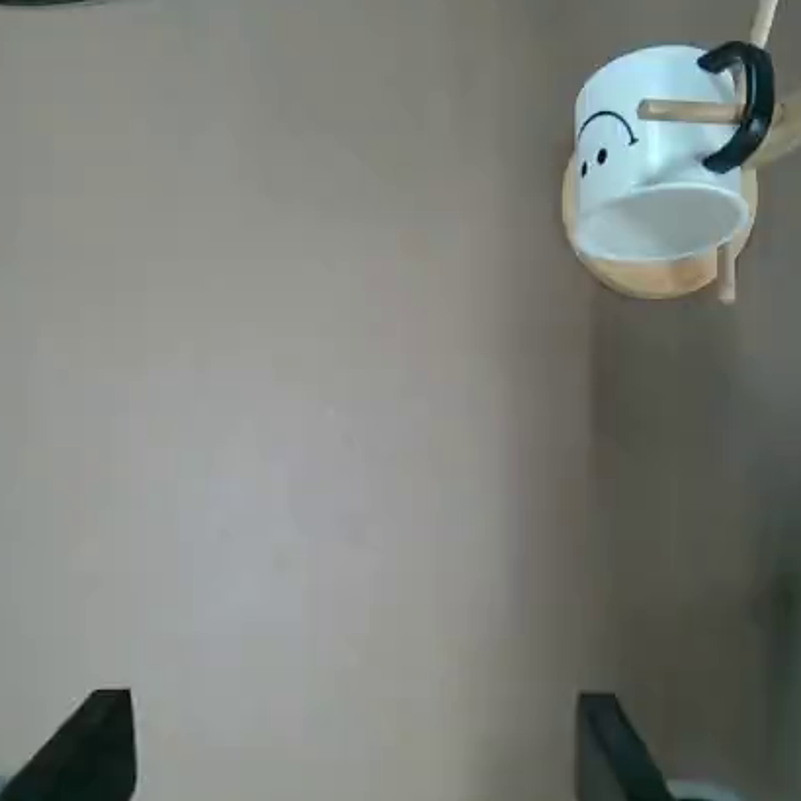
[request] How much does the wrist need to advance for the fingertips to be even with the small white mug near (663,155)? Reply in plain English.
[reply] 10.4 inches or so.
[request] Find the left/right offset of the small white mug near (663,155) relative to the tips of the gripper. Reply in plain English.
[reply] Should be 5.5 inches right.
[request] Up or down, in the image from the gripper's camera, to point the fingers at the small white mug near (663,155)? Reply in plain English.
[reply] I'd say up.
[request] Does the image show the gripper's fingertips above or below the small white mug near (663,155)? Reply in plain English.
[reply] In the image, the gripper's fingertips are below the small white mug near (663,155).
